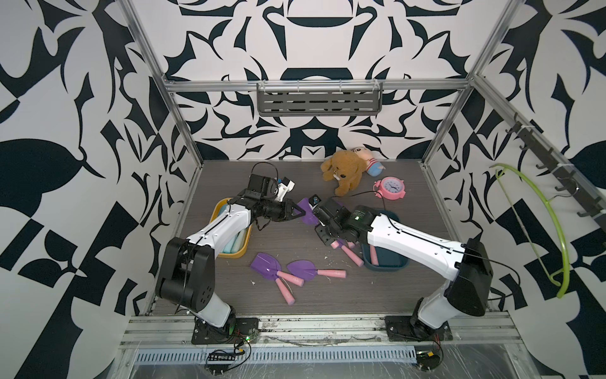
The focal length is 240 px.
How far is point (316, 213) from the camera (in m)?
0.62
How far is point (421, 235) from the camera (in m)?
0.49
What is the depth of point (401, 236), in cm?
50.6
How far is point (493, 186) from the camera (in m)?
0.85
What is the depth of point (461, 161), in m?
1.01
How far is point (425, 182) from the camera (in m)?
1.16
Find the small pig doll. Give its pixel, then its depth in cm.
(375, 168), 111.9 cm
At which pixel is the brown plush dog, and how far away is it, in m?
(346, 168), 0.970 m
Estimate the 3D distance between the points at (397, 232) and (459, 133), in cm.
78.9
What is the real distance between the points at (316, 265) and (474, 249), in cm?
55.3
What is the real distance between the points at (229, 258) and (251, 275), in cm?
10.8
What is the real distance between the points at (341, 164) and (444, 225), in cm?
51.4
